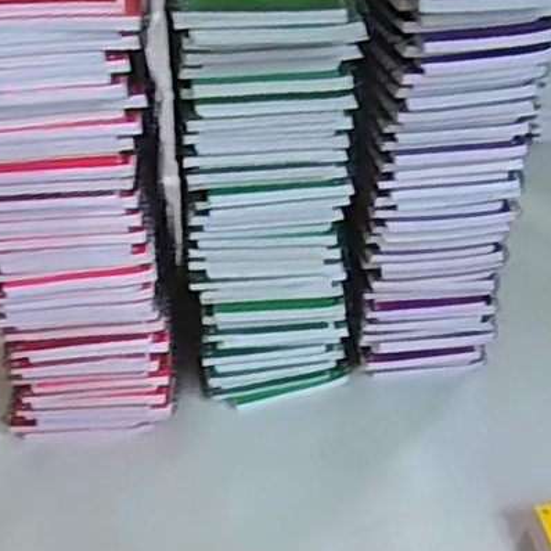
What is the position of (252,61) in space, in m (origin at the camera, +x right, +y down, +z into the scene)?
(-0.011, -0.108, 0.438)

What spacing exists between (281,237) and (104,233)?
100 mm

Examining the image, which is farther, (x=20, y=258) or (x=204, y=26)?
(x=20, y=258)

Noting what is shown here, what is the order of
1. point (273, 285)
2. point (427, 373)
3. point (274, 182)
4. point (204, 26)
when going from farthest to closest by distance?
point (427, 373)
point (273, 285)
point (274, 182)
point (204, 26)

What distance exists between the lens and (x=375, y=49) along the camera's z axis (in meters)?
0.472

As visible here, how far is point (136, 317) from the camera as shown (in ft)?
1.673

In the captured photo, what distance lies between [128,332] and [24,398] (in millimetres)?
79

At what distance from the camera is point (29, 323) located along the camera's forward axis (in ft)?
1.683

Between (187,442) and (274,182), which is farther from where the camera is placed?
(187,442)

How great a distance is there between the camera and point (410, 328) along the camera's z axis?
0.576 meters

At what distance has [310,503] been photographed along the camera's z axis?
523 mm

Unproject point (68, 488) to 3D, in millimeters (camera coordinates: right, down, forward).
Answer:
(-126, 131, 533)

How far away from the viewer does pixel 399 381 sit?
600 millimetres

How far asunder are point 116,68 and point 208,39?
0.163 feet

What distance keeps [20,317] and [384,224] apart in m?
0.220

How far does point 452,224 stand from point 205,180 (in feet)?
0.518

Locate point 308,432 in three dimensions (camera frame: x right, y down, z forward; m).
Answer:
(0.022, 0.104, 0.561)

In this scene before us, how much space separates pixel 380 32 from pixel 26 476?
1.113 feet

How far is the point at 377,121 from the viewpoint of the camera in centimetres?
48.7

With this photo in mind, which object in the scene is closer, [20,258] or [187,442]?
[20,258]

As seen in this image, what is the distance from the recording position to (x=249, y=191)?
1.584ft

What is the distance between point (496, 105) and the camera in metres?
0.477

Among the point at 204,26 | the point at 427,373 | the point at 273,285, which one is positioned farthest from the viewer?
the point at 427,373
